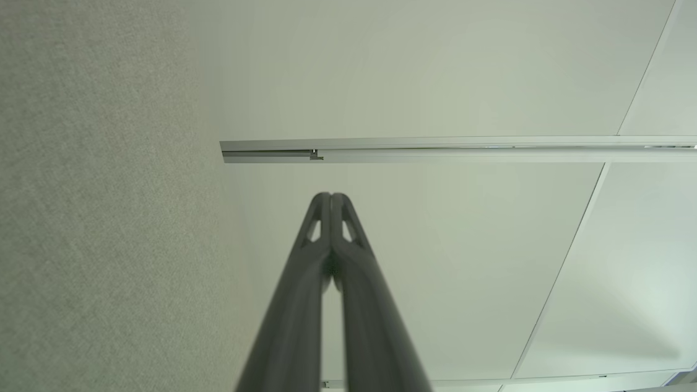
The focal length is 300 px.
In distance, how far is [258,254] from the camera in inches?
37.50

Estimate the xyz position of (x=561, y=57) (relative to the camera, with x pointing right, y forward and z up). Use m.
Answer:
(0.497, 0.691, 0.323)

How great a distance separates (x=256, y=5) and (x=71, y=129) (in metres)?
0.552

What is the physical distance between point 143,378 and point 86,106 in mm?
217

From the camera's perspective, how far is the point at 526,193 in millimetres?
888

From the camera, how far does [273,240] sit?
3.046 ft

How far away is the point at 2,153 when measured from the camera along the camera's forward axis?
0.453ft

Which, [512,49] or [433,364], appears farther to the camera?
[433,364]

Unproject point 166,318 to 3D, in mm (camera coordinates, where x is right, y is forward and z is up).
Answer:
(-169, 277, -114)

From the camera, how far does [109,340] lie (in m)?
0.209

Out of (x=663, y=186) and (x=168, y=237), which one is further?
(x=663, y=186)

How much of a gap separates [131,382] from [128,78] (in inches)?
9.53

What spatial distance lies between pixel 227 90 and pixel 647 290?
5.085 ft

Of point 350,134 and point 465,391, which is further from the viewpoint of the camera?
point 465,391

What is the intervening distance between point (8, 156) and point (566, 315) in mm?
1489

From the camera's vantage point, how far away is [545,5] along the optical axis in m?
0.631

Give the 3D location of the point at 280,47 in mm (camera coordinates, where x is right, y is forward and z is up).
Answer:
(-150, 646, 329)

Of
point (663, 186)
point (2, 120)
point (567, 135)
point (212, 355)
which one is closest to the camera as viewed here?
point (2, 120)

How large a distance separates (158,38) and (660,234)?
1.414 m

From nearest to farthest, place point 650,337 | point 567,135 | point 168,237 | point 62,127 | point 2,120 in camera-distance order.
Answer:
point 2,120
point 62,127
point 168,237
point 567,135
point 650,337

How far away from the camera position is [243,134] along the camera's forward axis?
2.465ft

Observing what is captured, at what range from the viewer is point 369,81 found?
0.697 m

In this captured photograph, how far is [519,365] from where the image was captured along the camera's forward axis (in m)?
1.309
